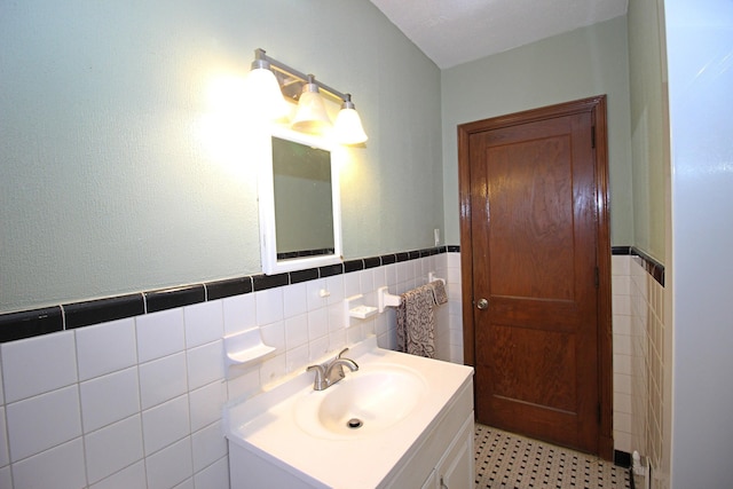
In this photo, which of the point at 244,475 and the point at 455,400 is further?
the point at 455,400

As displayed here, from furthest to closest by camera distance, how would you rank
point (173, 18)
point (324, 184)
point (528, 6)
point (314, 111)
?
1. point (528, 6)
2. point (324, 184)
3. point (314, 111)
4. point (173, 18)

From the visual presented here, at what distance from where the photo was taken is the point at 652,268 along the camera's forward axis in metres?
1.05

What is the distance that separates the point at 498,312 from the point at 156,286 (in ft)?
6.41

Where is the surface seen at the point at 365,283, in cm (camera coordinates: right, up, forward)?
(0, -18, 147)

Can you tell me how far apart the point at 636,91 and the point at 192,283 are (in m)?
1.95

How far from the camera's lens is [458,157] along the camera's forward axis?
86.4 inches

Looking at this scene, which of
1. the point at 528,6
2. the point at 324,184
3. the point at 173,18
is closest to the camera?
the point at 173,18

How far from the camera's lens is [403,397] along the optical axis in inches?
48.3

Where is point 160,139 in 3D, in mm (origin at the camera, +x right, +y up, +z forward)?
(-522, 267, 807)

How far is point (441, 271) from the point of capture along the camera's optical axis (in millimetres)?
2182

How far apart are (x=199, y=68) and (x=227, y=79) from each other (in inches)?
3.3

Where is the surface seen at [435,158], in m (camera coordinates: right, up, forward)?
(0.47, 0.58, 2.15)

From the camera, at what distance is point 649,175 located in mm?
1138

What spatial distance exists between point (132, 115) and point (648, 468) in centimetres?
196

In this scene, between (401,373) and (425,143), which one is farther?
(425,143)

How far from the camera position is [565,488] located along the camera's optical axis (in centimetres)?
164

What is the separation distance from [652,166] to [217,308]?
147 centimetres

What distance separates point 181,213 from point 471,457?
4.67 ft

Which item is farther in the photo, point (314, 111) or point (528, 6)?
point (528, 6)

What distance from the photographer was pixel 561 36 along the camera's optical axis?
73.4 inches

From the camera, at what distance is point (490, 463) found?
72.5 inches

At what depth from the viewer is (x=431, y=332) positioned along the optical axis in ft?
5.55
